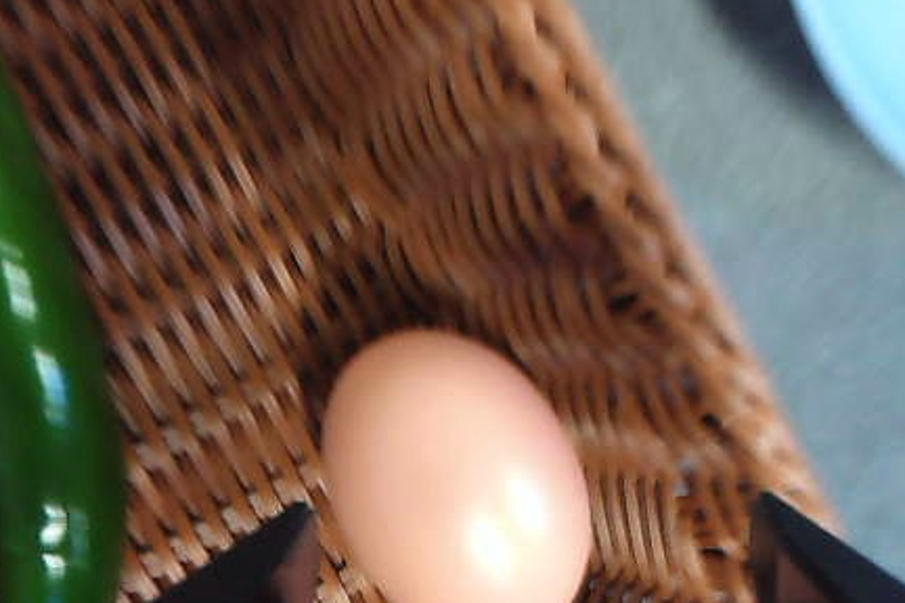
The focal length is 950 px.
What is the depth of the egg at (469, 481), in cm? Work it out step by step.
Real size ≈ 4.4 cm
Endpoints: (342, 538), (568, 438)
Size in pixels = √((568 - 342)² + (538 - 438)²) = 247 px
Distance = focal length × real size / size in pixels = 950 × 4.4 / 247 = 16.9 cm
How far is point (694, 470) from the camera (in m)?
0.172
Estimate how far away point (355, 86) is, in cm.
18.4
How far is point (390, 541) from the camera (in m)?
0.164
